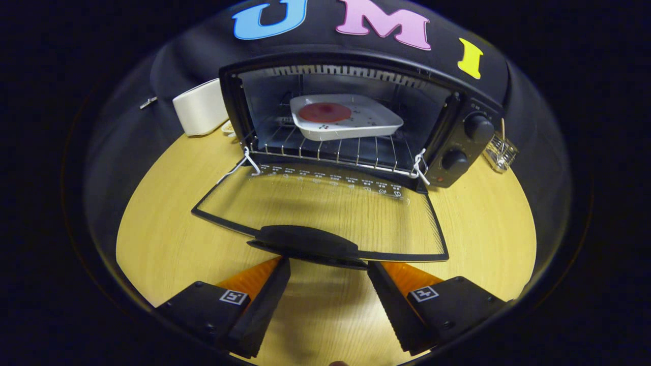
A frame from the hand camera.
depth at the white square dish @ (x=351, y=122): 7.9 inches.
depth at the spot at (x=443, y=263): 6.2 inches.
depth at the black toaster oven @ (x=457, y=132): 5.4 inches.
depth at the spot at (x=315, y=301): 5.2 inches.
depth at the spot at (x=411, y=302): 2.4 inches.
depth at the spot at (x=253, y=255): 6.3 inches.
